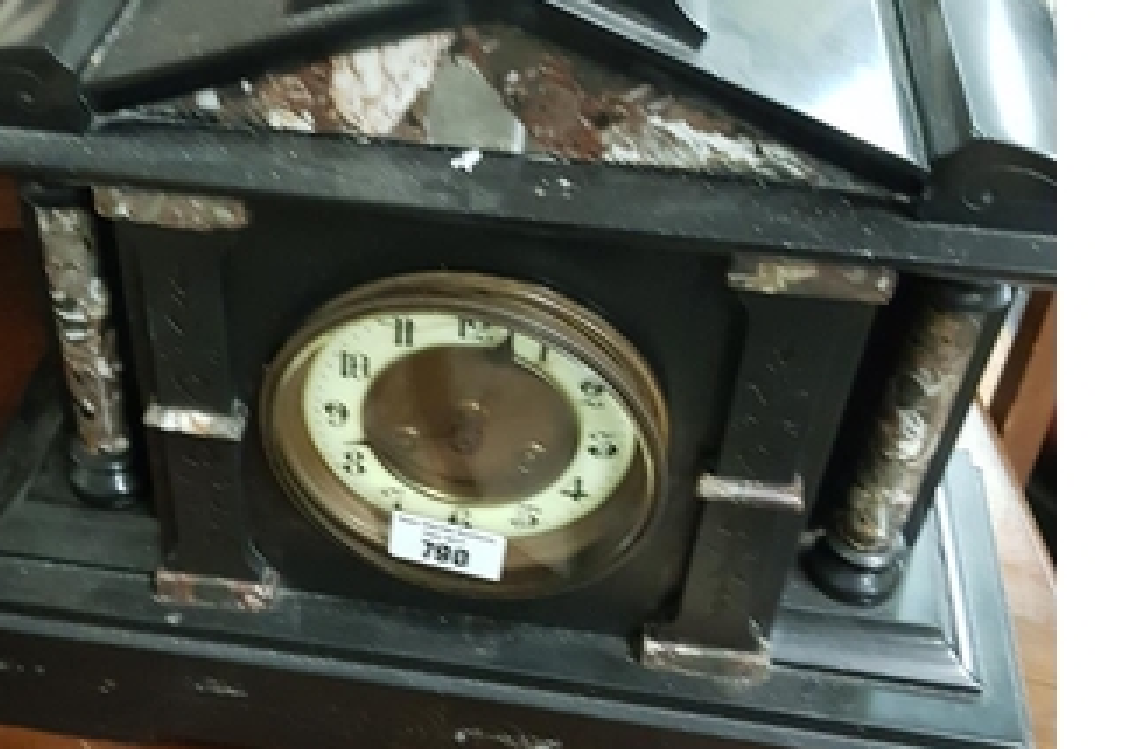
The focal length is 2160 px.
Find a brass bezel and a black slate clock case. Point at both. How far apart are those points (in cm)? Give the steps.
Brass bezel: pixel (530, 320), depth ≈ 71.5 cm
Black slate clock case: pixel (523, 155), depth ≈ 68.5 cm
Offset in the image plane ≈ 5.1 cm
Depth offset = 71.5 - 68.5 = 3.0 cm
Distance = √(offset in the image plane² + depth offset²) = √(5.1² + 3.0²) = 5.9 cm
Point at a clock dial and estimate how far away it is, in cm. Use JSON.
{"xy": [470, 432], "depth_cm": 76.3}
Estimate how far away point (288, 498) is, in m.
0.797
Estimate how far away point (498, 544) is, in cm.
78.9
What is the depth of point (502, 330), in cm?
72.8
